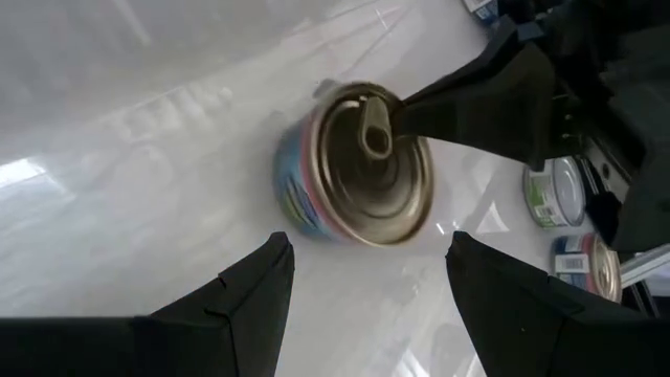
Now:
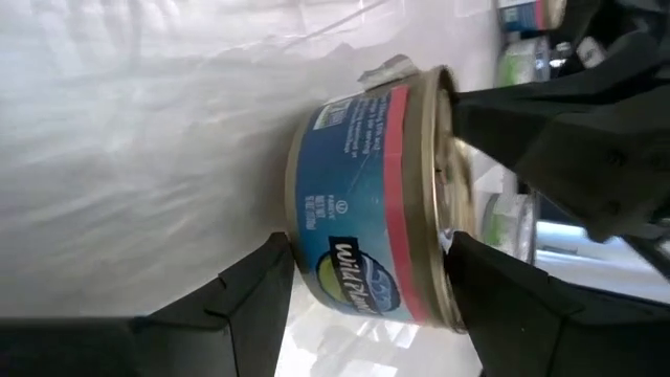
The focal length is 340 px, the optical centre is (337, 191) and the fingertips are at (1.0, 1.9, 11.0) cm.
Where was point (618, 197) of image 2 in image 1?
[531, 132]
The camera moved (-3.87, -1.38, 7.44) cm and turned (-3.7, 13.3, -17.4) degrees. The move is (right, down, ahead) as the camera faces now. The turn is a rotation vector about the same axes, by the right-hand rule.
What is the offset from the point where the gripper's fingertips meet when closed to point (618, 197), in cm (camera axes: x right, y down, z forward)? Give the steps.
Match in image 1: (531, 132)
Lens distortion: small
With the camera's turn undone = (531, 132) rotated by (3.7, -13.3, 17.4) degrees = (450, 161)
Parallax in x = 450 - 618 = -168 px
Pixels from centre = 450 - 337 = 113 px
Depth = (focal length * move right - pixels from centre * move ahead) / parallax = (340 * (-3.87) - 113 * 7.44) / (-168) = (-1315.8 - 840.72) / (-168) = -2156.52 / (-168) = 12.8 cm
Right of the camera = (x - centre x) * depth / focal length = (618 - 337) * 12.8 / 340 = 10.6 cm
Down from the camera = (y - centre y) * depth / focal length = (197 - 191) * 12.8 / 340 = 0.2 cm
From the fingertips = (right, down, depth) - fingertips = (10.6, 0.2, 12.8) - (1.0, 1.9, 11.0) = (9.6, -1.7, 1.8) cm
Between the fingers? no
